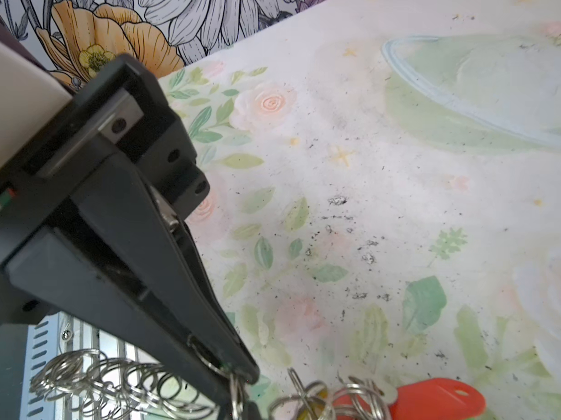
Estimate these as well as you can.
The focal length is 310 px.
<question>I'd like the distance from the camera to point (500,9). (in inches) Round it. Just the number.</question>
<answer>19</answer>
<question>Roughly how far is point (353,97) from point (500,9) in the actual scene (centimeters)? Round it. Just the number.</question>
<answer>22</answer>
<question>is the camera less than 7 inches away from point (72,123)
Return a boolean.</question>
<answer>true</answer>
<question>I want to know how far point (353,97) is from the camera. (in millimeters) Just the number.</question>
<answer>428</answer>
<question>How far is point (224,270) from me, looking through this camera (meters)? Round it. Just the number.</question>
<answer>0.31</answer>
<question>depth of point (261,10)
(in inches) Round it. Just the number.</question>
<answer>23</answer>
